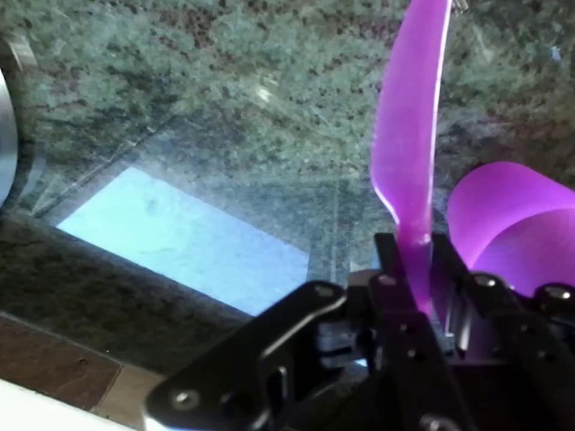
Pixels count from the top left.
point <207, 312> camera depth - 31.9 centimetres.
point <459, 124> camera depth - 23.9 centimetres.
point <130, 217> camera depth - 29.0 centimetres.
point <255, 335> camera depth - 10.3 centimetres.
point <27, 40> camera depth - 24.9 centimetres.
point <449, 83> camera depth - 23.1 centimetres.
